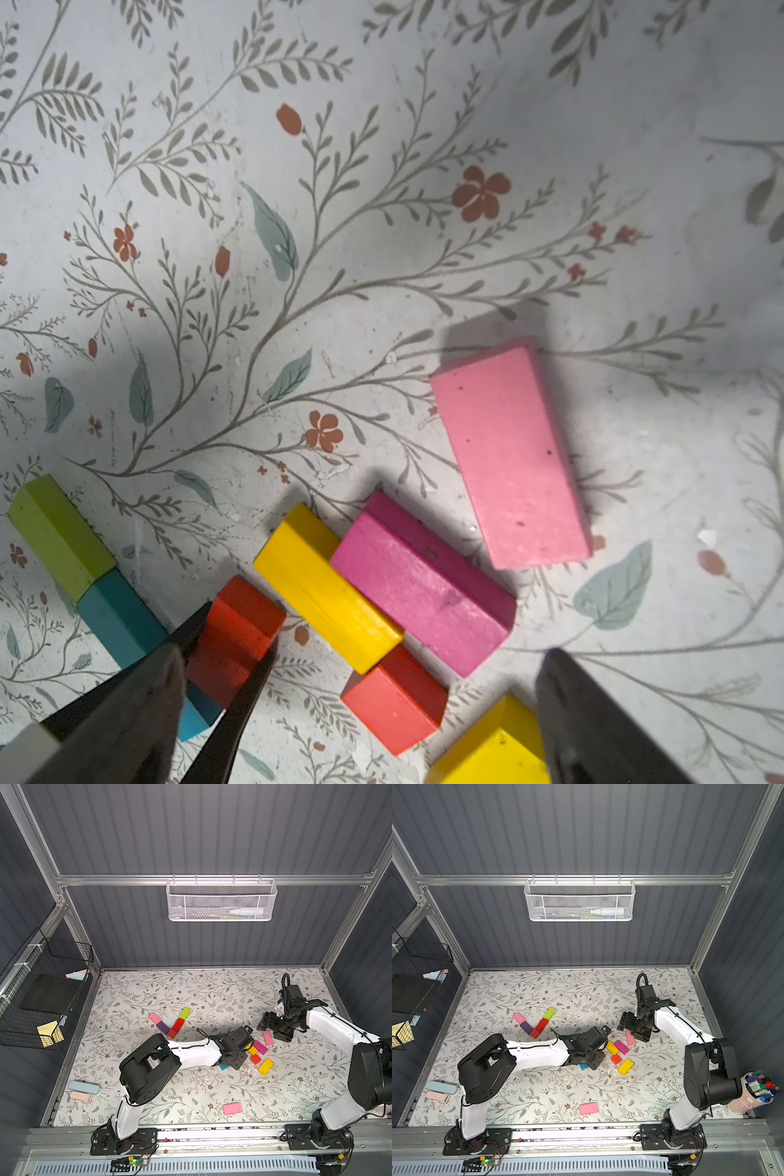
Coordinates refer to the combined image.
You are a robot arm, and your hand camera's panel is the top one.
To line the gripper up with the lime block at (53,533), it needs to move 160 millimeters left.
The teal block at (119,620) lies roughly 196 millimeters from the fingertips.
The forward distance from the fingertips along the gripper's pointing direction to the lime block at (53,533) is 123 millimeters.
